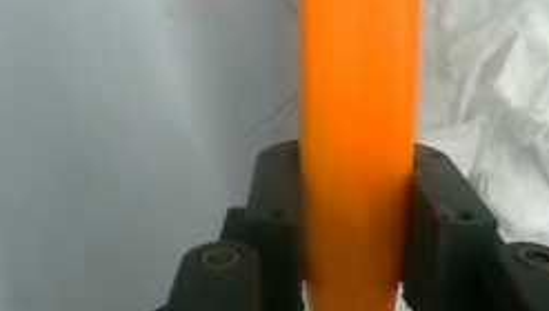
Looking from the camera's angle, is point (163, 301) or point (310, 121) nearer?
point (310, 121)

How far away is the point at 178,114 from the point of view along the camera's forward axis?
0.583 ft

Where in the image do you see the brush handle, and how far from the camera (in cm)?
(358,56), 8.4 cm

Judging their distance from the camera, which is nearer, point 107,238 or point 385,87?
point 385,87

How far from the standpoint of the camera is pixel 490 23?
0.178m

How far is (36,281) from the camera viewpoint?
0.172 m

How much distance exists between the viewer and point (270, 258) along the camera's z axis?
78 mm

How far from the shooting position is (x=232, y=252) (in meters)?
0.074

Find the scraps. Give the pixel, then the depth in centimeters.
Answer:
(514, 98), 17.5 centimeters

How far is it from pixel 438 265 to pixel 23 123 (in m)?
0.158

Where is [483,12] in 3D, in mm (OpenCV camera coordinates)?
(80, -55, 178)

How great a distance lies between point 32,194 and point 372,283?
134 mm

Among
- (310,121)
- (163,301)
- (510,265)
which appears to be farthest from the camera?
(163,301)

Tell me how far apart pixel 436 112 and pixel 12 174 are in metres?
0.154

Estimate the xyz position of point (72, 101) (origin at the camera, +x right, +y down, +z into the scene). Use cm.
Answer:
(-7.3, -2.0, 17.9)

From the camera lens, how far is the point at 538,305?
0.059 metres

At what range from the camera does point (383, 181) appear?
0.088 meters

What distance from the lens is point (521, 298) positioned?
61mm

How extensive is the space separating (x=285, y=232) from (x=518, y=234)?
0.125 metres
